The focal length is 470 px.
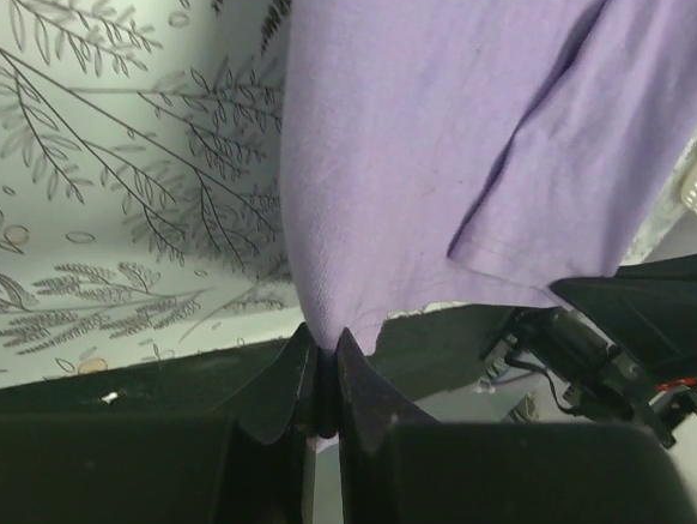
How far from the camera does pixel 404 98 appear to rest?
0.164m

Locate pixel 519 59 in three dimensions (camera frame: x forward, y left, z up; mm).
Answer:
(192, -68, 81)

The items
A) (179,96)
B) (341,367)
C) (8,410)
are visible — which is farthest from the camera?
(8,410)

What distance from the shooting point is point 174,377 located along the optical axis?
0.674 feet

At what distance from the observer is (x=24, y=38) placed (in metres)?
0.100

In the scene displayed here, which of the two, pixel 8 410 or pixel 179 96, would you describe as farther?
pixel 8 410

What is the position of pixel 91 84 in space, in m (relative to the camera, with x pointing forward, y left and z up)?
(0.114, 0.064, 0.044)

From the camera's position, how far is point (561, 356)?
48.7 cm

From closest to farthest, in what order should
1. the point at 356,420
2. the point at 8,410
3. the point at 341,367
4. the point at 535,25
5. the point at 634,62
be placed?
the point at 356,420 → the point at 341,367 → the point at 8,410 → the point at 535,25 → the point at 634,62

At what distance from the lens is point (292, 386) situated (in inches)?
3.55

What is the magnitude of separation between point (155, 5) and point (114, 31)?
0.46 inches

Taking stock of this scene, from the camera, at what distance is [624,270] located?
0.911 ft

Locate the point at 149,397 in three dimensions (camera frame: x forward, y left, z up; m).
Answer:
(0.204, 0.089, -0.061)

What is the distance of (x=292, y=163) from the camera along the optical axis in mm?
116

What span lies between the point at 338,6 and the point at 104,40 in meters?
0.058

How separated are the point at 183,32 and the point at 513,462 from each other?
0.126 metres

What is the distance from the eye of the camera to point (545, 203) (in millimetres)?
239

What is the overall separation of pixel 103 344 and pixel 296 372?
10.6 cm

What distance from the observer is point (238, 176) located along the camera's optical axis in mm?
159

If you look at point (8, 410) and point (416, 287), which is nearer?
point (8, 410)

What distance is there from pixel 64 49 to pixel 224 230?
0.077 meters

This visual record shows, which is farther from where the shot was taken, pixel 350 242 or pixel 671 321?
pixel 671 321

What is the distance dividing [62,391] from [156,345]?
0.037 meters
